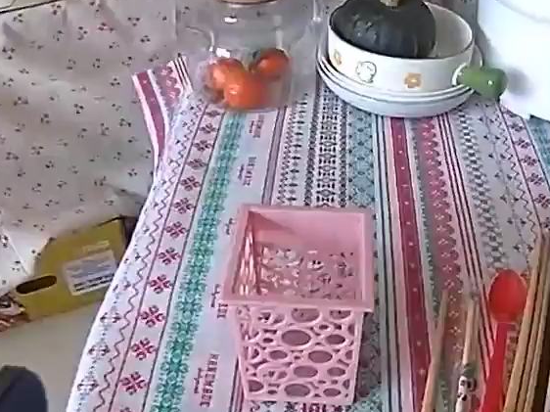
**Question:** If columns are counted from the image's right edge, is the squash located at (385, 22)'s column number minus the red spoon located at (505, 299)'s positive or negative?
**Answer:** Positive.

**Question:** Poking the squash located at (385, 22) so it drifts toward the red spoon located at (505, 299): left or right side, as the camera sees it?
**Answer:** Left.

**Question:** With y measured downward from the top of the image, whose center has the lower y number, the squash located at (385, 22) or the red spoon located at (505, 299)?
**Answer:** The squash.

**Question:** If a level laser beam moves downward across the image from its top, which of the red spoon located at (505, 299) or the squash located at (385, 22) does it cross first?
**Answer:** The squash.

